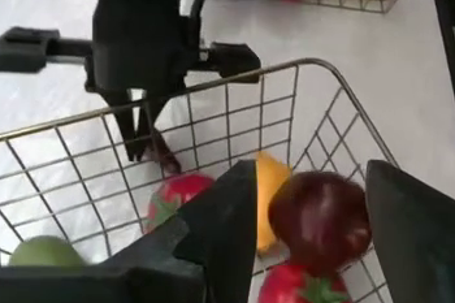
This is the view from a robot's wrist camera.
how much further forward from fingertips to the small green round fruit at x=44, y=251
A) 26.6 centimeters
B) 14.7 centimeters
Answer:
B
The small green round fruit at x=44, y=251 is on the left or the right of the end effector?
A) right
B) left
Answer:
B
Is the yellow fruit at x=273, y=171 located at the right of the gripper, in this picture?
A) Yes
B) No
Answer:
B
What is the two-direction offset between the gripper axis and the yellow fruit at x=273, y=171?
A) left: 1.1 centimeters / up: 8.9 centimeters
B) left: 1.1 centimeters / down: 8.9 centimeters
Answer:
B
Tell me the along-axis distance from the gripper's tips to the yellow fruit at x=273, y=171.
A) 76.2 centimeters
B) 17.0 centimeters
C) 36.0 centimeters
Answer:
B
